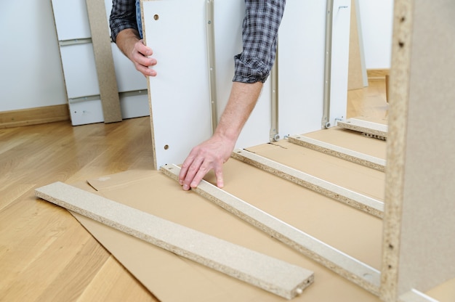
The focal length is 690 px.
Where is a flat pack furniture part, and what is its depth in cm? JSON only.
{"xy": [184, 241], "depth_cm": 142.1}
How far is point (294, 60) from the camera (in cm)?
208.3
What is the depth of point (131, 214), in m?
1.548
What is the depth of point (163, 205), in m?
1.633
